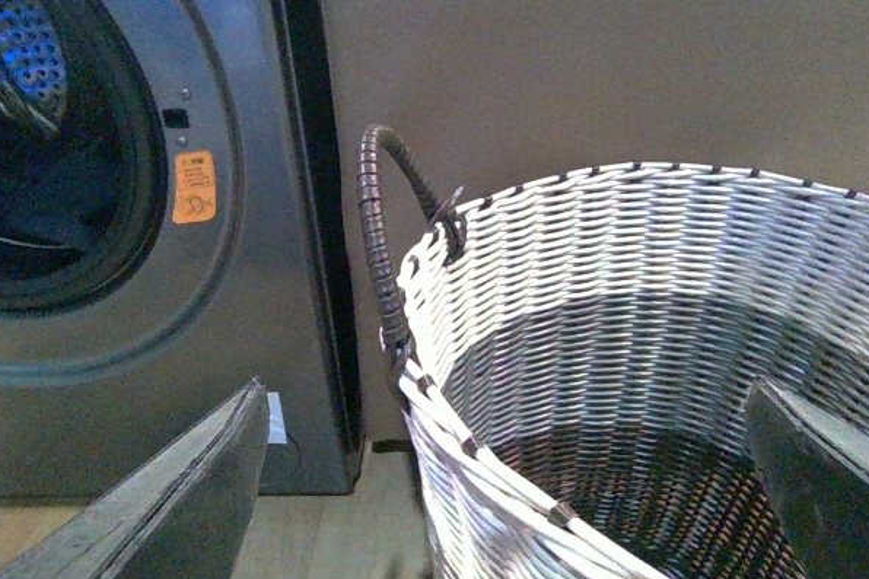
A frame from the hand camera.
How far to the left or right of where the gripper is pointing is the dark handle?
left 29 mm
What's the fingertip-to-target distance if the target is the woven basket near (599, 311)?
340 mm
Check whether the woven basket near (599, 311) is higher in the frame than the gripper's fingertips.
yes
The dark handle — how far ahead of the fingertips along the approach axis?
117 mm
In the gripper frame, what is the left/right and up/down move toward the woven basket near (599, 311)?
right 103 mm / down 173 mm
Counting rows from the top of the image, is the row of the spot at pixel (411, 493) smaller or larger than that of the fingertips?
larger
